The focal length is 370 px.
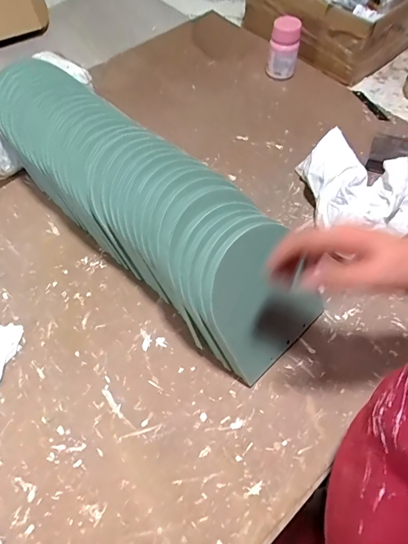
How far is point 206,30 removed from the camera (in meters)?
0.851

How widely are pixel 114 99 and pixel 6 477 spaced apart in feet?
2.343

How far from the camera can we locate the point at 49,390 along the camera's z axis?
0.463 metres

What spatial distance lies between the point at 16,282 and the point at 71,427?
0.233m

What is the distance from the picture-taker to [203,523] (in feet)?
1.275

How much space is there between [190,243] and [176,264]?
1.15 inches

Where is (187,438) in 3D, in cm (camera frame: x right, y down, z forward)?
(-1.9, 19.4, 43.0)

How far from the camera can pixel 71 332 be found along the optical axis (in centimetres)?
50.1

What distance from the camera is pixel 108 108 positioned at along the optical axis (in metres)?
0.517

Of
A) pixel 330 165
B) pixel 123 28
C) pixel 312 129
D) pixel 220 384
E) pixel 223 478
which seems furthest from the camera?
pixel 123 28

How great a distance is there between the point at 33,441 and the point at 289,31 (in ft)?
2.584

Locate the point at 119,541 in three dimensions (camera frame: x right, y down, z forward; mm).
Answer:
(-88, 279, 382)

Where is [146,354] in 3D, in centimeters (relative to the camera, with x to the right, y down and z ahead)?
(-7.5, 10.8, 48.3)

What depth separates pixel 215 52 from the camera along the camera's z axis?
838 mm

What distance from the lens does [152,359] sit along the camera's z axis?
480 millimetres

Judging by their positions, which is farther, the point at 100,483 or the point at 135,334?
the point at 135,334

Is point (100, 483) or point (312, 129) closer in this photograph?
point (100, 483)

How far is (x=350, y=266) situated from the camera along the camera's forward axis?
0.988 feet

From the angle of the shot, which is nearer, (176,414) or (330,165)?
(176,414)

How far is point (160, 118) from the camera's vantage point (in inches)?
29.87

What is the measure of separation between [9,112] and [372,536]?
2.005 ft

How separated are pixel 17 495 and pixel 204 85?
29.82 inches

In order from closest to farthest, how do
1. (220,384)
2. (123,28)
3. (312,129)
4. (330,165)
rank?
(220,384)
(330,165)
(312,129)
(123,28)
